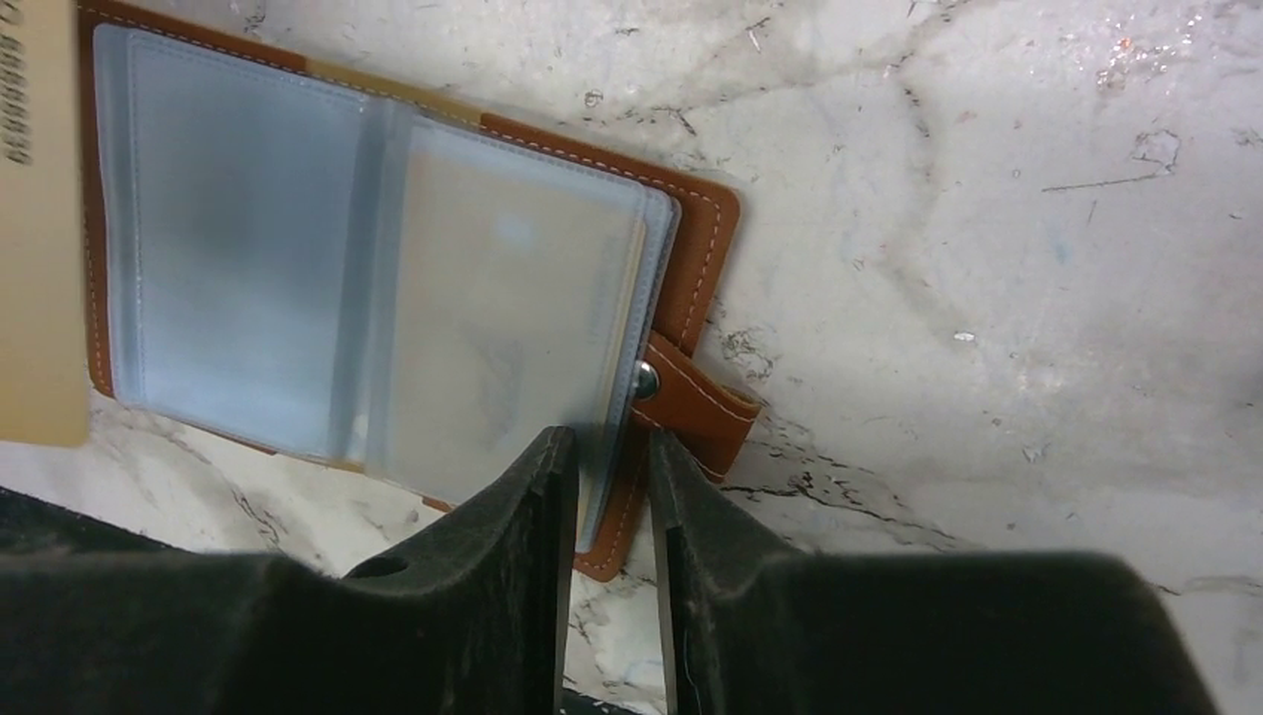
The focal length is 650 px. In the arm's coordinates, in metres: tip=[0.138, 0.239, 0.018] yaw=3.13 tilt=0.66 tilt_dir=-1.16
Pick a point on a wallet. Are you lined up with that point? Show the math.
Wallet: pixel (396, 276)
Where the gripper would land if lowered straight down: (613, 443)
Offset right in the image ≈ -0.050 m
Offset up in the image ≈ 0.037 m
Image right, in the arm's axes = (cos(yaw), sin(yaw)) = (cos(3.13), sin(3.13)) = (-1.000, 0.012)
Image up, in the arm's axes = (-sin(yaw), cos(yaw)) = (-0.012, -1.000)
Move = offset right × image right + offset up × image up = -0.050 × (-1.000, 0.012) + 0.037 × (-0.012, -1.000) = (0.050, -0.038) m
Goal = tip + move = (0.138, 0.239) + (0.050, -0.038) = (0.188, 0.201) m
Length of the move = √(0.050² + (-0.038)²) = 0.063 m
Lined up (within 0.02 m)? 0.063 ≥ 0.02, so no
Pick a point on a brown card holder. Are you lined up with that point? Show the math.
Brown card holder: pixel (694, 408)
Where the gripper would land if lowered straight down: (613, 443)
Offset right in the image ≈ 0.019 m
Offset up in the image ≈ 0.009 m
Image right, in the arm's axes = (cos(yaw), sin(yaw)) = (cos(3.13), sin(3.13)) = (-1.000, 0.012)
Image up, in the arm's axes = (-sin(yaw), cos(yaw)) = (-0.012, -1.000)
Move = offset right × image right + offset up × image up = 0.019 × (-1.000, 0.012) + 0.009 × (-0.012, -1.000) = (-0.019, -0.009) m
Goal = tip + move = (0.138, 0.239) + (-0.019, -0.009) = (0.119, 0.230) m
Length of the move = √((-0.019)² + (-0.009)²) = 0.021 m
Lined up (within 0.02 m)? 0.021 ≥ 0.02, so no
